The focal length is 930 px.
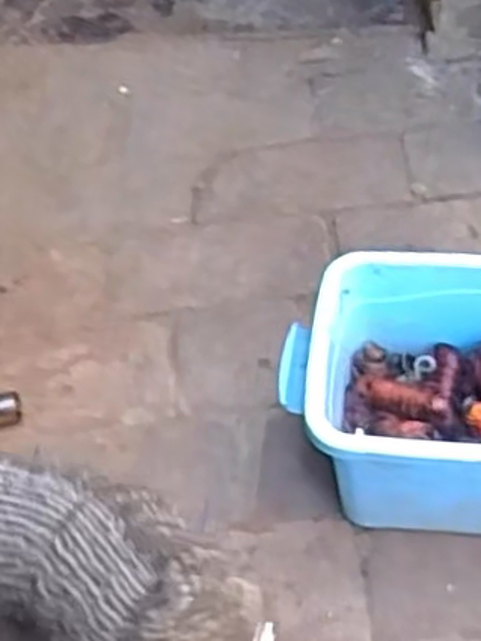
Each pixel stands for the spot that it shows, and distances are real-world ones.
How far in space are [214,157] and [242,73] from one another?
146 mm

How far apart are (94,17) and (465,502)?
2.769 feet

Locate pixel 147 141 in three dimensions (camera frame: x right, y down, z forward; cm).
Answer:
(-10.7, -21.2, 111.2)

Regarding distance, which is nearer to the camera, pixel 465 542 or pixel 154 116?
pixel 465 542

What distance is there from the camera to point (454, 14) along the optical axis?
42.51 inches

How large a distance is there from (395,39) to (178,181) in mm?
342

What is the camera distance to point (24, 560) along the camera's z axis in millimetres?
160

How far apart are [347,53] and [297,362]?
21.45 inches

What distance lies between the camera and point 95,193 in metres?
1.07

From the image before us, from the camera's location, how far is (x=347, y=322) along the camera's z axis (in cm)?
80.0

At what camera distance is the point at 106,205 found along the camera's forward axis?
3.452 feet

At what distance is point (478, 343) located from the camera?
0.80 m

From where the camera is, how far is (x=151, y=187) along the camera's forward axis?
105.4 centimetres

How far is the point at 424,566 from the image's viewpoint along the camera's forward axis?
0.75 m

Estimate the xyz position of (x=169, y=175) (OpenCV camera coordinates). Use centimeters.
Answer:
(-7.7, -16.4, 106.3)

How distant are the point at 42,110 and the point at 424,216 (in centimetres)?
50.2

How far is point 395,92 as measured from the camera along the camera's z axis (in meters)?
1.09

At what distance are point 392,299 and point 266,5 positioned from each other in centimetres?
56.9

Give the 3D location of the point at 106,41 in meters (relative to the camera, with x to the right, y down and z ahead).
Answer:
(-0.171, -0.362, 1.226)
